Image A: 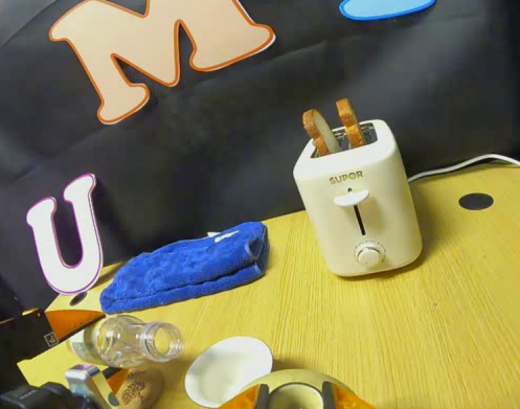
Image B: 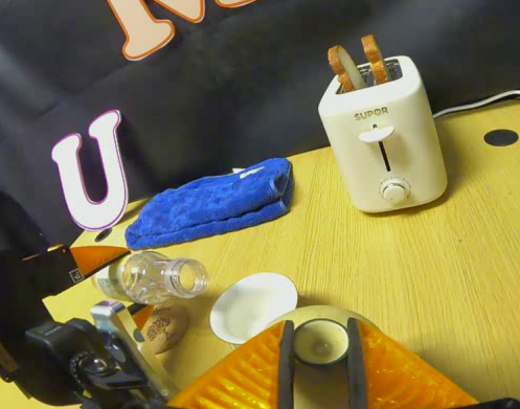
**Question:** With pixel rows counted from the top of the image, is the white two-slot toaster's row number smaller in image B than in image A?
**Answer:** yes

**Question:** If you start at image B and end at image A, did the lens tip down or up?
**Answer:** up

